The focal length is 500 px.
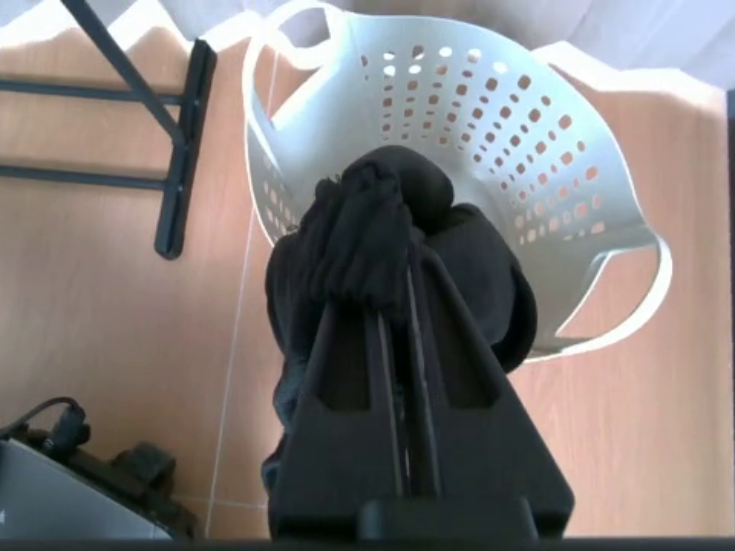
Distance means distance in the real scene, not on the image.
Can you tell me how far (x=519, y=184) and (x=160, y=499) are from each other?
0.661 meters

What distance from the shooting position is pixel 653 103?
0.956 m

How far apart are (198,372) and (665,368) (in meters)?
0.782

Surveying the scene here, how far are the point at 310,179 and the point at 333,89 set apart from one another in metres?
0.133

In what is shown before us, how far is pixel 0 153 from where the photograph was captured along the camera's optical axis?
0.882 metres

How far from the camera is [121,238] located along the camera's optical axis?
2.810ft

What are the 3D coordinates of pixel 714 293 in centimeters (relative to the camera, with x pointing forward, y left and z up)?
(88.1, -60.6, -3.1)

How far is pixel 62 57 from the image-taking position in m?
0.928

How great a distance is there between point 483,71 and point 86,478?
2.315 ft

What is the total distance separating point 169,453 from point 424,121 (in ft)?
2.142

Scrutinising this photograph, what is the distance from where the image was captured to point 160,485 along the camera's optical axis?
733 millimetres

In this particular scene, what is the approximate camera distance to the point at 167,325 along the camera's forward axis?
0.828 metres

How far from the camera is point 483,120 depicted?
0.729 metres

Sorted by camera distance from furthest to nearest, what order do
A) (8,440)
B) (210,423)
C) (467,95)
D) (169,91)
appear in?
1. (169,91)
2. (210,423)
3. (467,95)
4. (8,440)

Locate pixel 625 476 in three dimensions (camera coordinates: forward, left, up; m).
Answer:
(0.812, -0.417, -0.325)

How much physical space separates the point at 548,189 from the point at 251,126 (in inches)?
16.55

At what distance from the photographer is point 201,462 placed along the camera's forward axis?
2.574ft

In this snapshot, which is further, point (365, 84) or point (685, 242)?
point (685, 242)

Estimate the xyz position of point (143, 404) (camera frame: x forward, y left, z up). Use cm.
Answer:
(80.0, 36.6, -21.1)

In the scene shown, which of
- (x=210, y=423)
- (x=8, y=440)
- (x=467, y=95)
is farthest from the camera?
(x=210, y=423)

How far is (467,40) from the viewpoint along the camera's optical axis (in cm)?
60.6

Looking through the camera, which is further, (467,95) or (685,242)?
(685,242)
